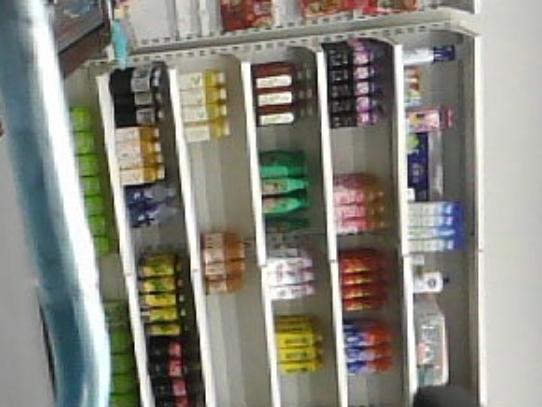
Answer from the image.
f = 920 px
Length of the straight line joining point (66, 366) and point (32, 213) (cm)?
3.4 cm.
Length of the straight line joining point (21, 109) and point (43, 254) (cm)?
3.3 cm.
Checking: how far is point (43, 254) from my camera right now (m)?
0.174 m.
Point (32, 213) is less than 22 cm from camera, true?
Yes.
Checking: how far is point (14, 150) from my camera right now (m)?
0.157 m.
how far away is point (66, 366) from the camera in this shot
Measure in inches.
7.1 in.
